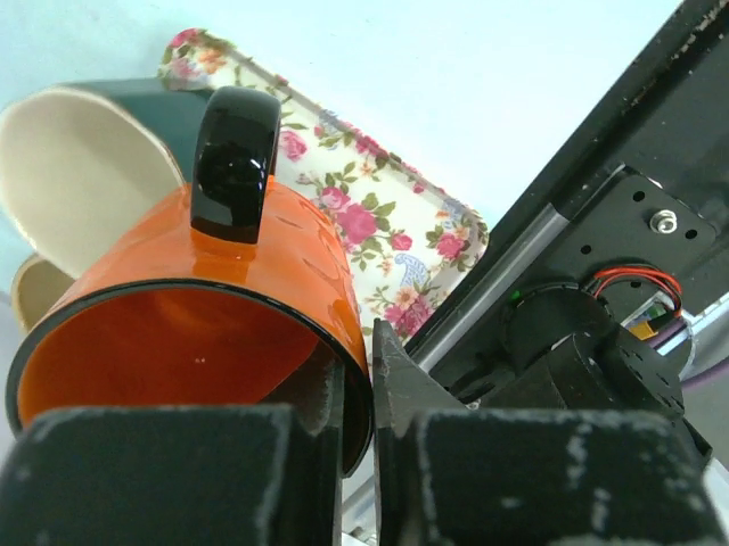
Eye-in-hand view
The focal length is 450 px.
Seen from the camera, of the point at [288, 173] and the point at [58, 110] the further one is the point at [288, 173].
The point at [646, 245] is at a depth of 26.6 cm.
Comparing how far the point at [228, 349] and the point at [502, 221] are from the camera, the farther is the point at [502, 221].
